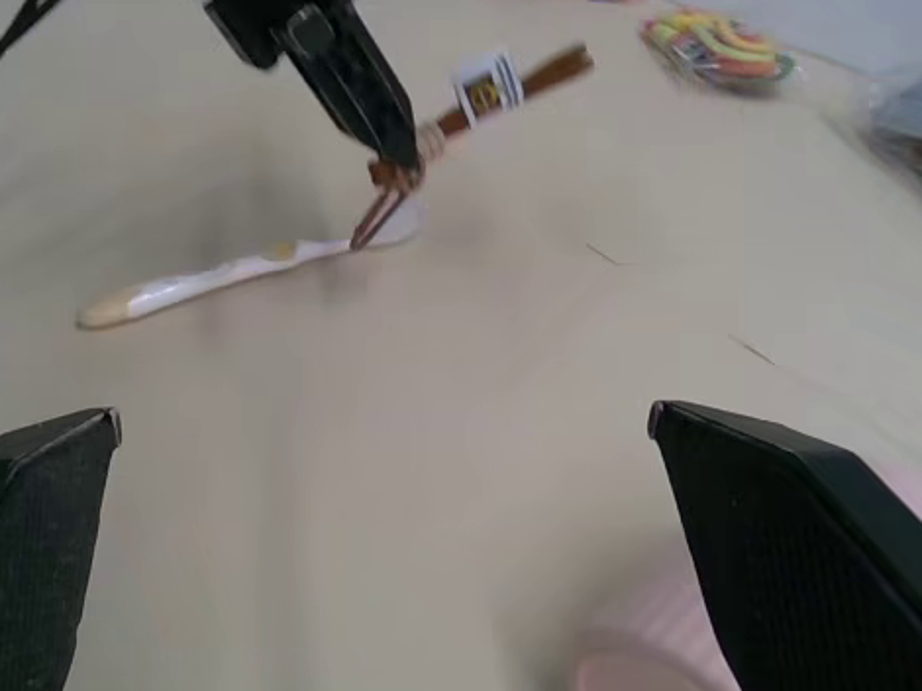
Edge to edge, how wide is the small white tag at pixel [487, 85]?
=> To fit around the small white tag at pixel [487, 85], the fingers should spread 2.8 centimeters.
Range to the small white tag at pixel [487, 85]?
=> The distance from the camera to the small white tag at pixel [487, 85] is 34.7 centimeters.
